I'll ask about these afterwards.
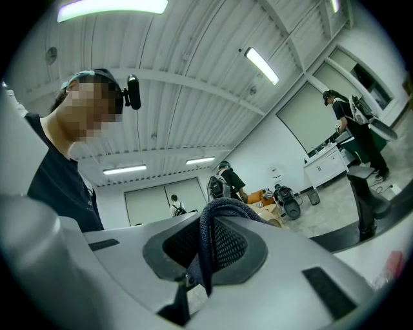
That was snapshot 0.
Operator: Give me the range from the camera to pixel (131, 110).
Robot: Roughly 1.39 metres
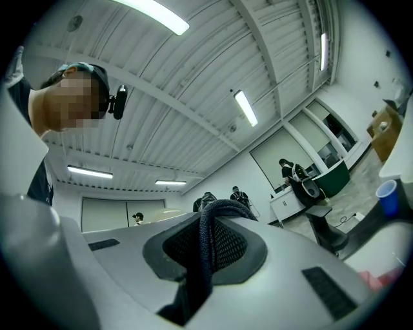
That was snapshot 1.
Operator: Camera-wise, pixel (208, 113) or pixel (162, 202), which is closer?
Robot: Pixel (208, 113)
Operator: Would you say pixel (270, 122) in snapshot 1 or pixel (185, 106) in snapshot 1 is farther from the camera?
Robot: Pixel (270, 122) in snapshot 1
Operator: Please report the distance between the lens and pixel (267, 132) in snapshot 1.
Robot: Roughly 3.22 metres
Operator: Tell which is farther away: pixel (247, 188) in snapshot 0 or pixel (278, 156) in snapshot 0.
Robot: Pixel (247, 188) in snapshot 0
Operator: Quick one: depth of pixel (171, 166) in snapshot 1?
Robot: Roughly 3.12 metres
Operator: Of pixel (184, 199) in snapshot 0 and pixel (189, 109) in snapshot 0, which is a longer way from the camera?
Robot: Pixel (184, 199) in snapshot 0
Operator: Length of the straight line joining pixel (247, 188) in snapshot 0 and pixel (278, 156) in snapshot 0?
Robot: Roughly 1.79 metres
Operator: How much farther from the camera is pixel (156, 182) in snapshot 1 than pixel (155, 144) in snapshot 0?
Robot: 0.44 metres
